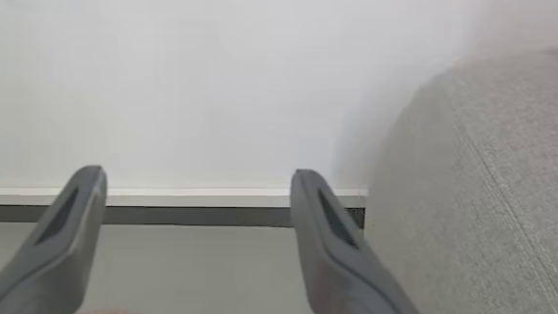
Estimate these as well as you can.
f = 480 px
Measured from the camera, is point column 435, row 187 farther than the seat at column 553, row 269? yes
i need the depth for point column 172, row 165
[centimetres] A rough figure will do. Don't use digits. sixty-six centimetres
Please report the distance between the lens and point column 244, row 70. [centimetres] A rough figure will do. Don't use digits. fifty-eight centimetres
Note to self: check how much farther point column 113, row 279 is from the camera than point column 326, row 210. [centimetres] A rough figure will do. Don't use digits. fifty-five centimetres
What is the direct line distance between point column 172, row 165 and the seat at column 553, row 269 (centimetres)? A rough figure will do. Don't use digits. fifty-one centimetres
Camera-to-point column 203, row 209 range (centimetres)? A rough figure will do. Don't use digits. seventy-two centimetres
